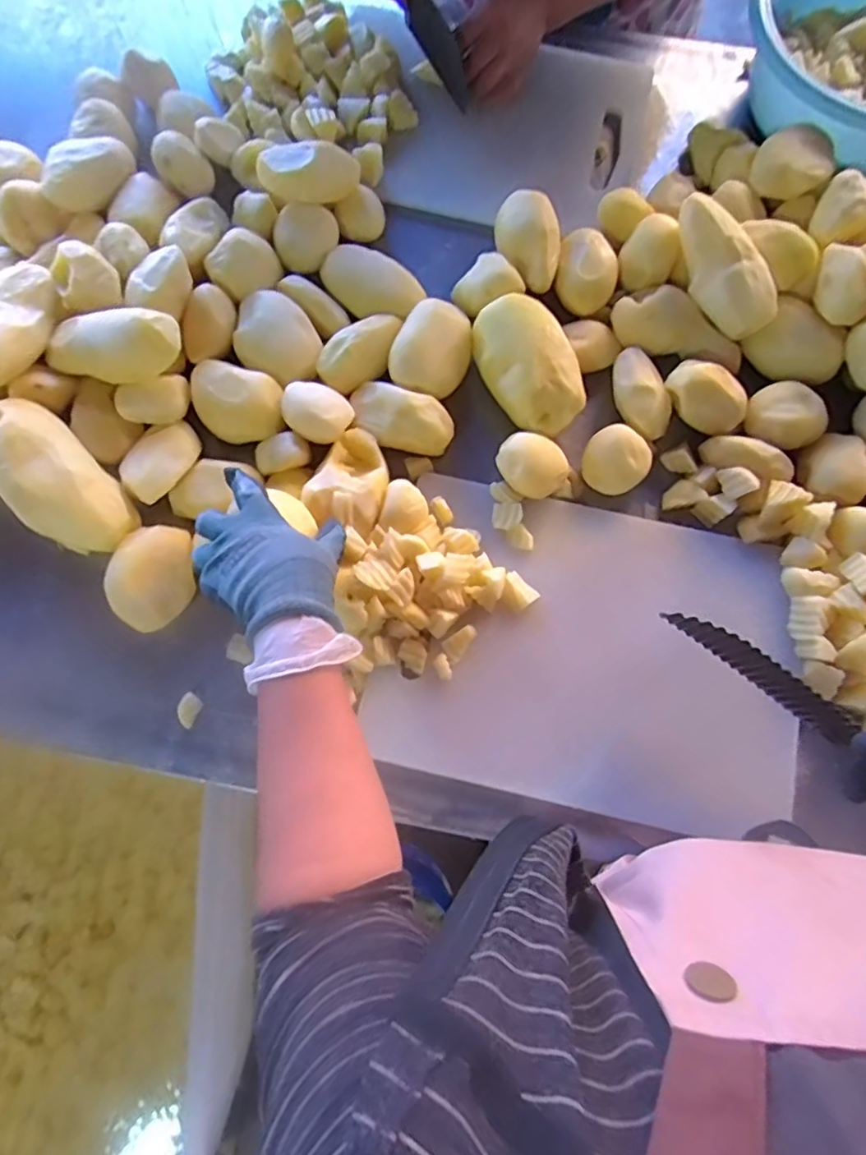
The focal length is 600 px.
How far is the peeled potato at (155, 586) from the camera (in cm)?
50.2
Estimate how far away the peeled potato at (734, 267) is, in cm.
54.2
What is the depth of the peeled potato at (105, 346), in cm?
51.1
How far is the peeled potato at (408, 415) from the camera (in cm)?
54.2
